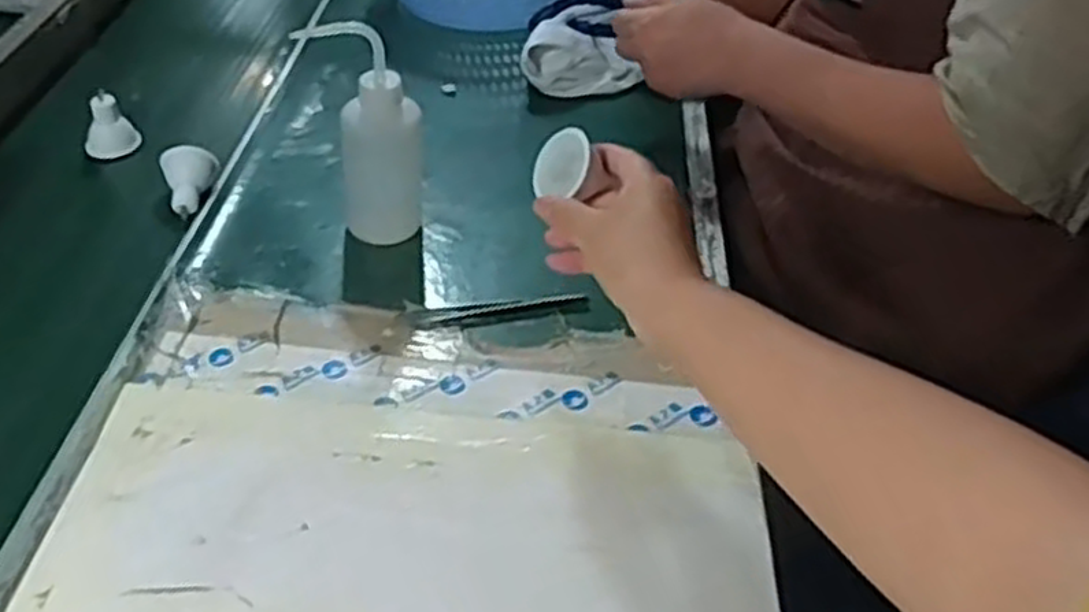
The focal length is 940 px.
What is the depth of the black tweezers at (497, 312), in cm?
67.0
